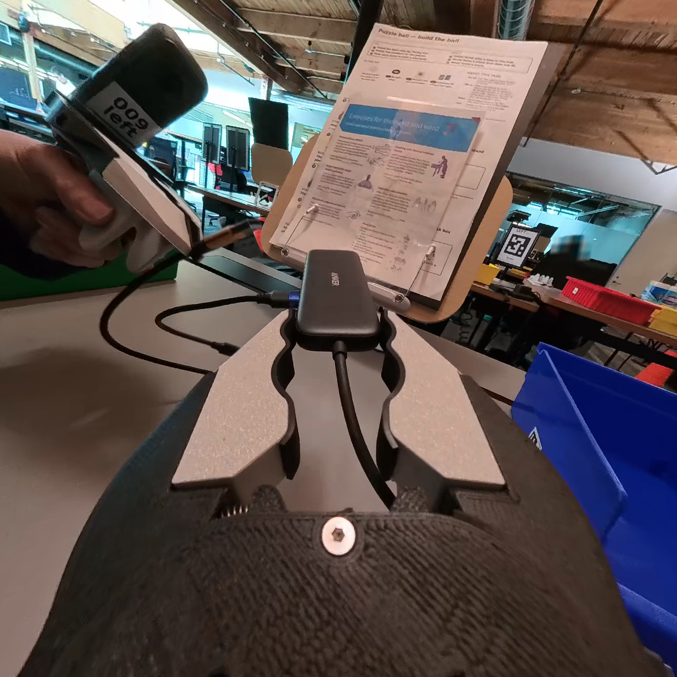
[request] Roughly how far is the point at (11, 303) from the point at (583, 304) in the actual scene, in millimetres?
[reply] 1988 millimetres
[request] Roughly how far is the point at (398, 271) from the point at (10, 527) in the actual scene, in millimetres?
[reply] 409 millimetres
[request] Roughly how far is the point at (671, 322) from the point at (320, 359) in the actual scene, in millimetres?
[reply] 1820 millimetres
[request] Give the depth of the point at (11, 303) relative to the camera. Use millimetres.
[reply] 317 millimetres
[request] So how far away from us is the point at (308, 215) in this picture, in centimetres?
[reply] 45.4 centimetres
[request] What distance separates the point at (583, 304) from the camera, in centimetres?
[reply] 145.9 centimetres
